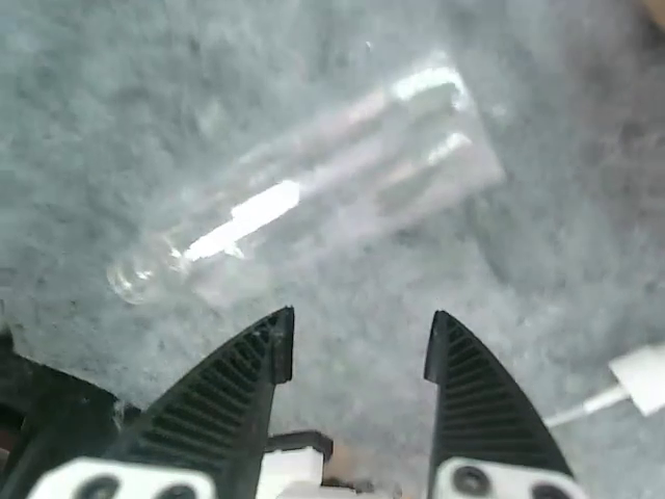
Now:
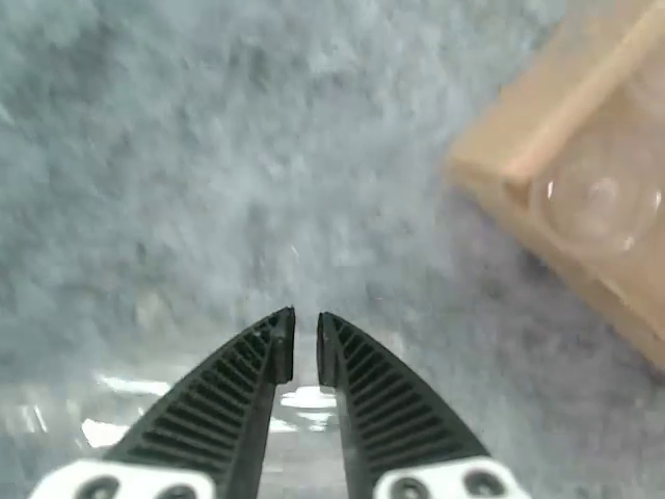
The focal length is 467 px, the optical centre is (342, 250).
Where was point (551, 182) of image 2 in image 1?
out of view
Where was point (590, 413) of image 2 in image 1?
out of view
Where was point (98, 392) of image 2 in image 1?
[167, 207]
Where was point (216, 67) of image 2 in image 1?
out of view
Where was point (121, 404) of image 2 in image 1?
[191, 218]
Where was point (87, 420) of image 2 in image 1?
[162, 235]
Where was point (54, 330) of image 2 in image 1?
[111, 147]
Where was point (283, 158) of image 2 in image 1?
out of view
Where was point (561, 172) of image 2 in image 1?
out of view
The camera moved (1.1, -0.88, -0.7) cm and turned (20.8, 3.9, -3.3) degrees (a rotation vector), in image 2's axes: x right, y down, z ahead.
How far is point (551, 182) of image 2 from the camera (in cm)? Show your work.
Match in image 1: out of view, so can't triangulate
Depth by eye ≈ 14.1 cm
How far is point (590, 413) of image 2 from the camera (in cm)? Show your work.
Match in image 1: out of view, so can't triangulate
Depth by eye ≈ 16.1 cm
